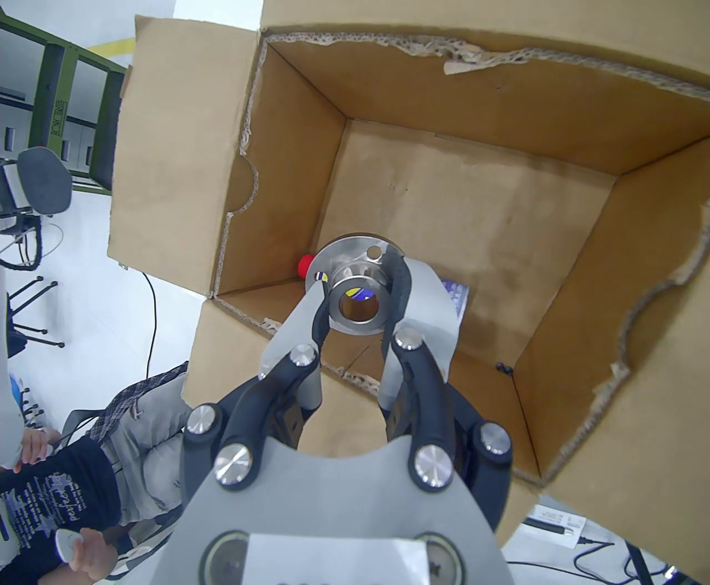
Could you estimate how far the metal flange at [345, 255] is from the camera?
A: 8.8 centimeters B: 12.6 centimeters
B
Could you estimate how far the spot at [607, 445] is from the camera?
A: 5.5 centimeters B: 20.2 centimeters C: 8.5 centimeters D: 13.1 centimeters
D
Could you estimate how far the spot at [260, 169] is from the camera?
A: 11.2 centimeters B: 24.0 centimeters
B
